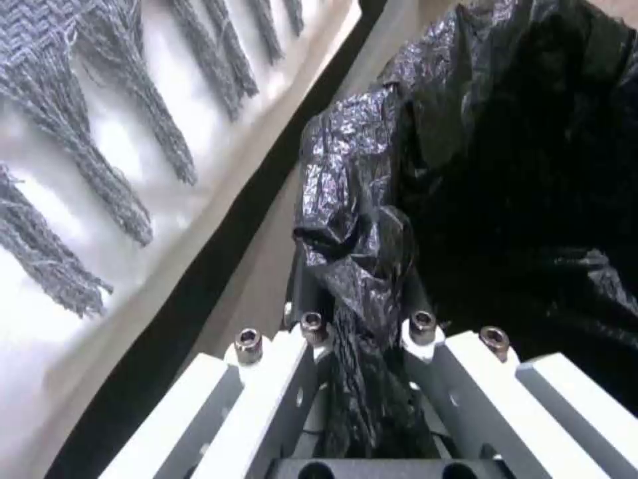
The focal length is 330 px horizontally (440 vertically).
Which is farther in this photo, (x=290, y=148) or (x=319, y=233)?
(x=290, y=148)

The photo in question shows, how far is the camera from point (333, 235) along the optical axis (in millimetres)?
104

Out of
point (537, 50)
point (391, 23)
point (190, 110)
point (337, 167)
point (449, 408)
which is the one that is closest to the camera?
point (449, 408)

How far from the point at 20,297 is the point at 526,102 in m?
0.26

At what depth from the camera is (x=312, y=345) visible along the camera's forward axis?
97 mm

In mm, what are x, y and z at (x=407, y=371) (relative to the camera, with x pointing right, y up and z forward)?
(26, -29, 98)

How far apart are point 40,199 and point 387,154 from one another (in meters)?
0.18

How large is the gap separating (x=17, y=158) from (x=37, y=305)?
2.25 inches

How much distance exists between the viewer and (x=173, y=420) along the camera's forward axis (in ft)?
0.23

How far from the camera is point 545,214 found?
0.19m

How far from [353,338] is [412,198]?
65 mm

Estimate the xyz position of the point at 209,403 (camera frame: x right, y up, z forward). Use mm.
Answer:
(-26, -29, 77)

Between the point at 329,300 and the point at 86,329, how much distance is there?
17.1 cm

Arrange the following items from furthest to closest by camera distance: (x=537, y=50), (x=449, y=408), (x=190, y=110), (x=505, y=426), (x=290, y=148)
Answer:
(x=290, y=148) → (x=190, y=110) → (x=537, y=50) → (x=449, y=408) → (x=505, y=426)

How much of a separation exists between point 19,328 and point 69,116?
8.8 centimetres

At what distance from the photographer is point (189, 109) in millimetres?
236

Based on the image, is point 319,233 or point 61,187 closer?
point 319,233

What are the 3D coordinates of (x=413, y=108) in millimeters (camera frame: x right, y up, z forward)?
(35, 39, 124)

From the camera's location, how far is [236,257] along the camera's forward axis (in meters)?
0.37

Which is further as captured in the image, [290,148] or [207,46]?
[290,148]

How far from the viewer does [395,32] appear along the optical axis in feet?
2.36

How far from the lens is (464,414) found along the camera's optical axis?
0.262 feet

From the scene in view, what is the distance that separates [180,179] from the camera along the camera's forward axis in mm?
234
